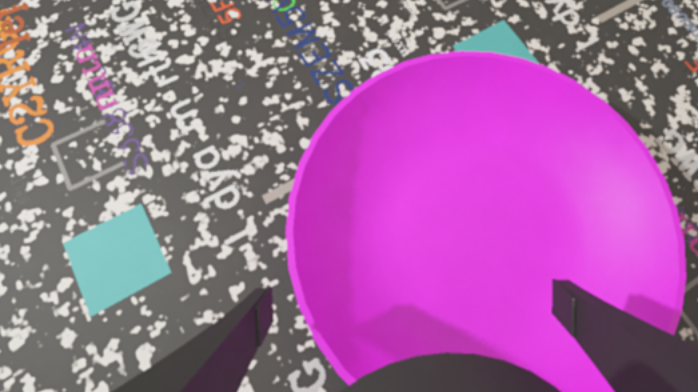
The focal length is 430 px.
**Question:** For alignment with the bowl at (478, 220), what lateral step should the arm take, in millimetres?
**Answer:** 40 mm to the right.

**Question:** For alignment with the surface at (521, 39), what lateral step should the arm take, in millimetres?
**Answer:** 78 mm to the right.

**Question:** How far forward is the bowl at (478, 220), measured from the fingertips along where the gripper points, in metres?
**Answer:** ~0.068 m.

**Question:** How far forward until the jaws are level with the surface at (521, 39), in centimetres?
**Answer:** ~12.5 cm.

